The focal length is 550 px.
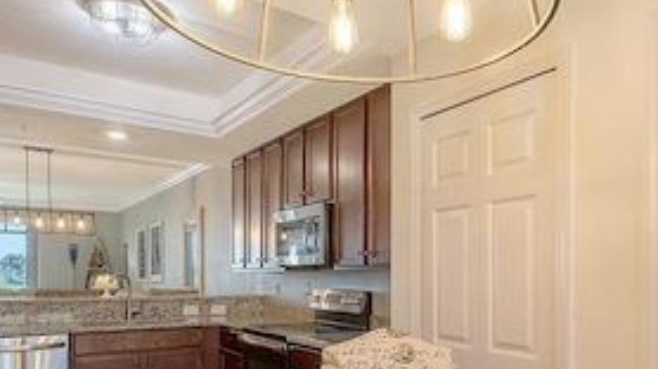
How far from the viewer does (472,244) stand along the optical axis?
7.59ft

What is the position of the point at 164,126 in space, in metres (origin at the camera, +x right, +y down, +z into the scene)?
(-1.10, -0.36, 4.28)

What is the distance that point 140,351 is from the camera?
13.3ft

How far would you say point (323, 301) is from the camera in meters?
3.83

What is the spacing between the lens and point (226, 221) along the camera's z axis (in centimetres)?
554

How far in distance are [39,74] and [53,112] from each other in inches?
9.0

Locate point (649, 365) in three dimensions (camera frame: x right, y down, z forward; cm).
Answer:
(99, 55, 148)

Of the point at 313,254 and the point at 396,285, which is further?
the point at 313,254

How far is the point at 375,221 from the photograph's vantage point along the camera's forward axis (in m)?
3.03

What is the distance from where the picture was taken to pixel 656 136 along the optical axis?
5.19 ft

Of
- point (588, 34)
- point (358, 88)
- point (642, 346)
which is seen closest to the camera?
point (642, 346)

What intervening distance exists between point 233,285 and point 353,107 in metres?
2.83

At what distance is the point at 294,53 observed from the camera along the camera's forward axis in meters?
3.25

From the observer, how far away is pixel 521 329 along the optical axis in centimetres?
201

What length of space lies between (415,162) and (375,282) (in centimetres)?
124

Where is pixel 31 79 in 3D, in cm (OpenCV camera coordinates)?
(-173, -58, 384)

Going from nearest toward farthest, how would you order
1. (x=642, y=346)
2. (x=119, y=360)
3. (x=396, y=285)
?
(x=642, y=346) → (x=396, y=285) → (x=119, y=360)

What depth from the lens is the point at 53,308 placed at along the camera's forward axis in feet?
14.3

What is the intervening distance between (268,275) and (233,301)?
0.40m

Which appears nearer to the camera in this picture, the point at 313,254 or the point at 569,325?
the point at 569,325

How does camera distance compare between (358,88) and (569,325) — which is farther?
(358,88)

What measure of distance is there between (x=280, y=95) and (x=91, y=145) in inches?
88.2

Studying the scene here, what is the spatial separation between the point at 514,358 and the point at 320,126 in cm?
211
